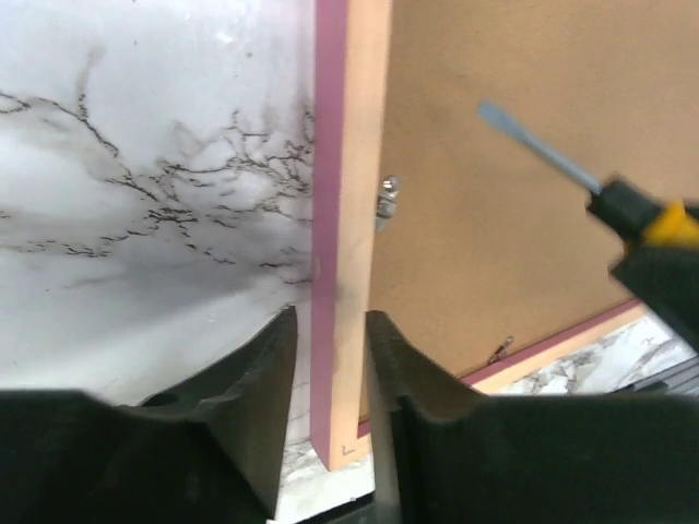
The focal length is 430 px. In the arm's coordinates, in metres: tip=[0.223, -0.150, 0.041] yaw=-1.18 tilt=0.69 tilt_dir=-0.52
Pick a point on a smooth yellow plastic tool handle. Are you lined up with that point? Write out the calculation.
Smooth yellow plastic tool handle: pixel (673, 229)
Spot straight below the gripper: (294, 283)
Offset right in the picture ≈ 0.066 m
Offset up in the picture ≈ 0.042 m
Picture right, in the arm's axes = (cos(yaw), sin(yaw)) = (cos(-1.18), sin(-1.18)) = (0.381, -0.925)
Picture up, in the arm's axes = (-sin(yaw), cos(yaw)) = (0.925, 0.381)
Move = offset right × picture right + offset up × picture up = 0.066 × (0.381, -0.925) + 0.042 × (0.925, 0.381) = (0.064, -0.045) m
Target = tip + move = (0.223, -0.150) + (0.064, -0.045) = (0.287, -0.195) m
Distance to move = √(0.064² + (-0.045)²) = 0.078 m
Lined up (within 0.02 m)? 0.078 ≥ 0.02, so no
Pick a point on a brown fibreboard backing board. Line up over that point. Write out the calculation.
Brown fibreboard backing board: pixel (492, 253)
Spot straight below the gripper: (294, 283)
Offset right in the picture ≈ 0.104 m
Offset up in the picture ≈ -0.009 m, ignoring height (the point only appears above the landing spot because of the viewpoint)
Picture right, in the arm's axes = (cos(yaw), sin(yaw)) = (cos(-1.18), sin(-1.18)) = (0.381, -0.925)
Picture up, in the arm's axes = (-sin(yaw), cos(yaw)) = (0.925, 0.381)
Move = offset right × picture right + offset up × picture up = 0.104 × (0.381, -0.925) + (-0.009) × (0.925, 0.381) = (0.031, -0.100) m
Target = tip + move = (0.223, -0.150) + (0.031, -0.100) = (0.254, -0.250) m
Distance to move = √(0.031² + (-0.100)²) = 0.105 m
Lined up before the move (within 0.02 m)? 0.105 ≥ 0.02, so no
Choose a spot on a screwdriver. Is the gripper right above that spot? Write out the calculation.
Screwdriver: pixel (644, 223)
Spot straight below the gripper: (294, 283)
Offset right in the picture ≈ 0.062 m
Offset up in the picture ≈ 0.043 m
Picture right, in the arm's axes = (cos(yaw), sin(yaw)) = (cos(-1.18), sin(-1.18)) = (0.381, -0.925)
Picture up, in the arm's axes = (-sin(yaw), cos(yaw)) = (0.925, 0.381)
Move = offset right × picture right + offset up × picture up = 0.062 × (0.381, -0.925) + 0.043 × (0.925, 0.381) = (0.063, -0.041) m
Target = tip + move = (0.223, -0.150) + (0.063, -0.041) = (0.286, -0.191) m
Distance to move = √(0.063² + (-0.041)²) = 0.075 m
Lined up (within 0.02 m)? 0.075 ≥ 0.02, so no
